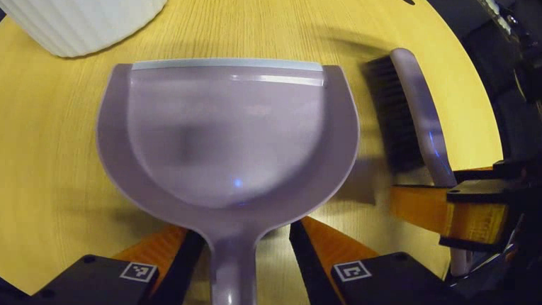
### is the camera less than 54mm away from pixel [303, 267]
no

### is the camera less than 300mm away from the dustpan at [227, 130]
yes

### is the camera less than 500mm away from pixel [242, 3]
yes

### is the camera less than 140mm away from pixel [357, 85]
no

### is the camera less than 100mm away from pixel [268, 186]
no

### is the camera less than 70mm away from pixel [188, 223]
no

